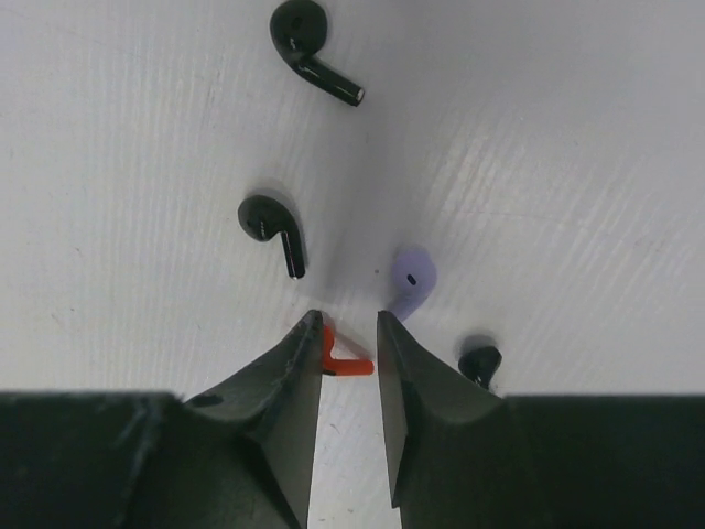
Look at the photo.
**I want to know how far the surface at (286, 219) is from the camera. Use m. Round it.**
0.14

**What is the depth value of the surface at (379, 223) in m? Round it.**
0.15

**Let me know whether the surface at (20, 89) is farther from the camera than 0.1 metres. Write 1 for yes and 0 for no.**
1

**Could you work out the distance between the surface at (652, 175) and the surface at (379, 223) in m? Round it.**
0.09

**Where along the depth axis is the surface at (652, 175), counting from the camera in m? Round it.**
0.13

**camera to the surface at (448, 218) longer than camera to the surface at (278, 391)? Write 1 for yes and 0 for no.**
1

**i need the depth for the surface at (75, 237)
Use m. Round it.**
0.16

